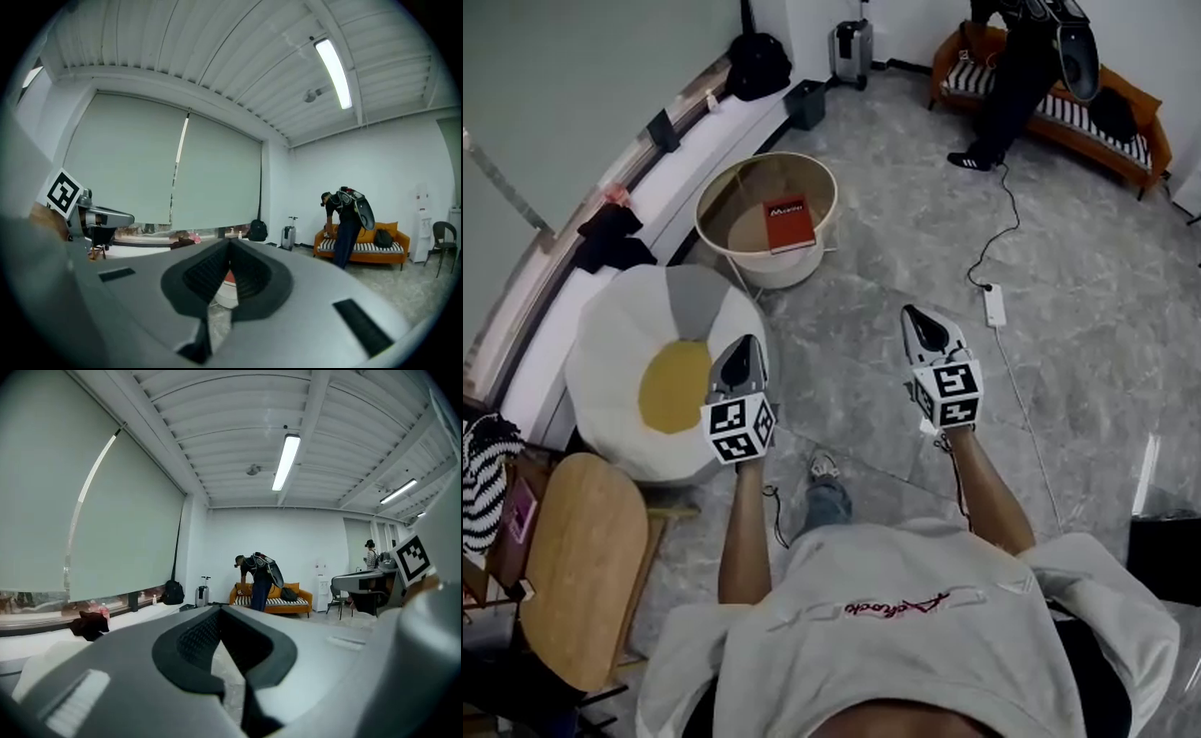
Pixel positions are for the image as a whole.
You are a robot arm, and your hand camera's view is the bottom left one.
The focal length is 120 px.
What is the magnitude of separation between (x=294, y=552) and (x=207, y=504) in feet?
8.77

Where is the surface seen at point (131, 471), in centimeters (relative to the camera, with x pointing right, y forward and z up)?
(-114.7, 94.6, 96.6)

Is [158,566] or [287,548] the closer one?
[158,566]

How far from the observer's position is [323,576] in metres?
2.58

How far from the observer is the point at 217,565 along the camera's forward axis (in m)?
3.17

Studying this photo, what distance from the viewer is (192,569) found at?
2441 millimetres

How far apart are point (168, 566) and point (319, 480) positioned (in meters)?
3.60

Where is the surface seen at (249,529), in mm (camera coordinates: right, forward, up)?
(531, 3206, 666)

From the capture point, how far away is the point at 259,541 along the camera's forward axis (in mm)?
3149

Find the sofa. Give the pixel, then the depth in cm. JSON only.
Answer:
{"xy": [302, 599], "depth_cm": 232.8}

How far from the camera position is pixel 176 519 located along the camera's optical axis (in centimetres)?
211.4

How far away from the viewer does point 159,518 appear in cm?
162.8

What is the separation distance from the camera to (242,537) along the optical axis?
3.20m

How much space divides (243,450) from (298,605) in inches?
120.03

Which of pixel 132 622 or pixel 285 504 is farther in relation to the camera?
pixel 285 504

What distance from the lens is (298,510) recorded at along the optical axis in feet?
10.27

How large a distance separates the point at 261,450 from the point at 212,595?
132.56 inches
